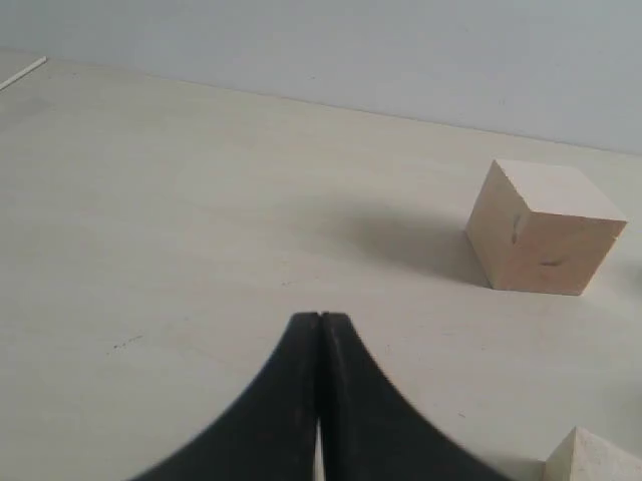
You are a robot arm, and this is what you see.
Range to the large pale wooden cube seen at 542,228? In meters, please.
In this image, the depth of the large pale wooden cube seen at 542,228 is roughly 0.372 meters.
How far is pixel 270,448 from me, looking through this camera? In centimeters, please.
Seen from the camera, pixel 270,448 lies at a depth of 6.5 centimeters.
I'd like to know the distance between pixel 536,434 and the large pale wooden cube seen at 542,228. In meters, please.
The Euclidean distance from pixel 536,434 to the large pale wooden cube seen at 542,228 measures 0.146 meters.
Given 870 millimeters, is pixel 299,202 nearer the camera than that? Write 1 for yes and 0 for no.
1
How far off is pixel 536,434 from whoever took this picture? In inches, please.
The depth of pixel 536,434 is 11.9 inches.
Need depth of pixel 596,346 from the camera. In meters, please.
Pixel 596,346 sits 0.369 meters from the camera.
